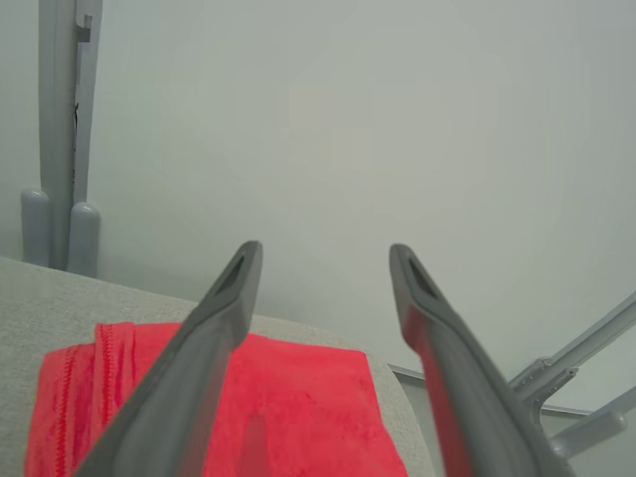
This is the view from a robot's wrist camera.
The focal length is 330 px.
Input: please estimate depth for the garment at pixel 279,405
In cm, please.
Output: 20.3 cm
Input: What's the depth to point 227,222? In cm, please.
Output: 54.0 cm
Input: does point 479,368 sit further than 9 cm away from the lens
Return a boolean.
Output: False
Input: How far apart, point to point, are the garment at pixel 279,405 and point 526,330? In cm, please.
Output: 75.7 cm
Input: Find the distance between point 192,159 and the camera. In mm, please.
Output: 476 mm
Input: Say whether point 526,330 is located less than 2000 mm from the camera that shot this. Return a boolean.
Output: True
